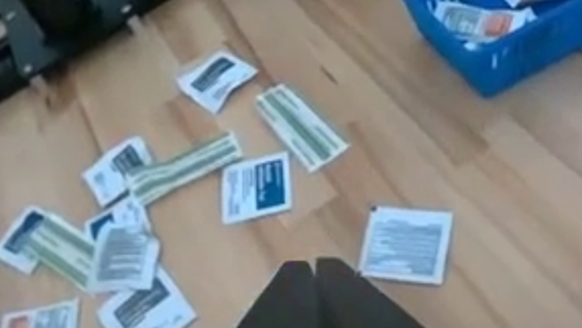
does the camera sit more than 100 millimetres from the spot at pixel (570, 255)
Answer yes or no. yes
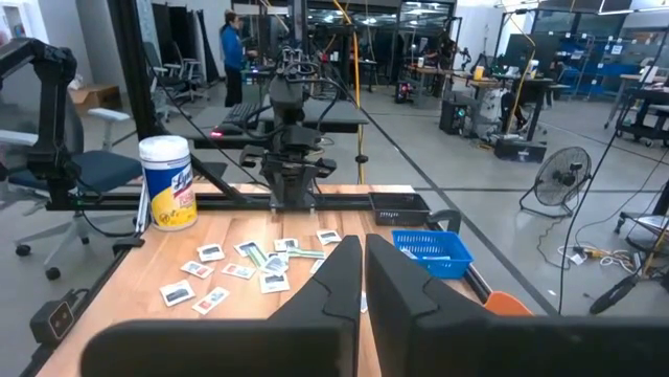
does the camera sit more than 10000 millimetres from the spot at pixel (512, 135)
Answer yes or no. no
